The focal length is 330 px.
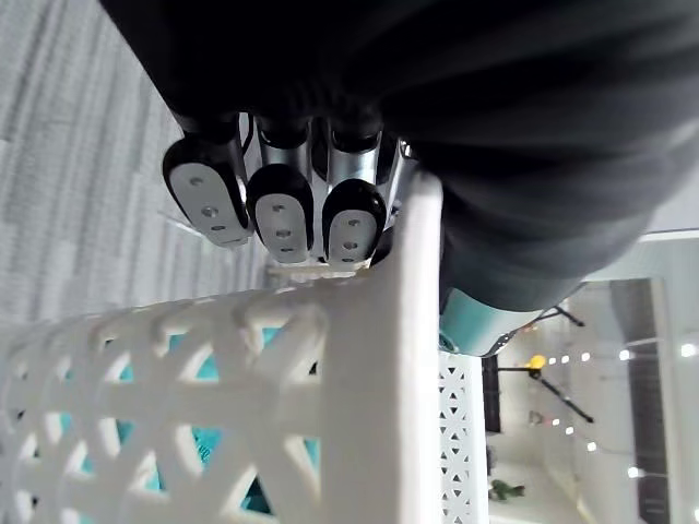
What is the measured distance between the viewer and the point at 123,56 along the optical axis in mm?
751

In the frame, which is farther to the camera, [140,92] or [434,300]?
[140,92]

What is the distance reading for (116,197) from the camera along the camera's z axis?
0.73 meters

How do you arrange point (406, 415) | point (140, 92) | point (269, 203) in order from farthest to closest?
point (140, 92) > point (269, 203) > point (406, 415)

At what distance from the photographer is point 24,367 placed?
13.0 cm

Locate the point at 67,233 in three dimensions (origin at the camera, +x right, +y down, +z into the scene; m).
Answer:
(-0.564, -0.077, 0.640)

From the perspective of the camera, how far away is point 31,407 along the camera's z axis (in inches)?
5.28

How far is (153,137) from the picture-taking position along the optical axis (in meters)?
0.81

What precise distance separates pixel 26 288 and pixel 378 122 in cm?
77.4

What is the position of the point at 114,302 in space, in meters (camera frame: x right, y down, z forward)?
(-0.535, 0.067, 0.726)

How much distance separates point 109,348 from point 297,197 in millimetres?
97

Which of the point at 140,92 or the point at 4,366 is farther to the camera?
the point at 140,92

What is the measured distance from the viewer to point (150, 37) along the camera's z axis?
0.06 metres

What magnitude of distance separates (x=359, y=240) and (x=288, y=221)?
0.02 metres

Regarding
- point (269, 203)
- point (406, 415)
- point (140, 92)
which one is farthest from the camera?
point (140, 92)

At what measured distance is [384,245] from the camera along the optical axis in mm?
103

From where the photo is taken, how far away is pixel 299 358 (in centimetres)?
6.8

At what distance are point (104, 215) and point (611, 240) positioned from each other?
87.8cm

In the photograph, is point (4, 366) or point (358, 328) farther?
point (4, 366)

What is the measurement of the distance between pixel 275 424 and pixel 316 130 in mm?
82

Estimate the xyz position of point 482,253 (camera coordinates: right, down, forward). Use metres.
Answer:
(0.040, -0.006, 0.108)

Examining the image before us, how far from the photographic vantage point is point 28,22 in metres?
0.58

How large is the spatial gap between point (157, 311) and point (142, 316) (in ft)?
0.04
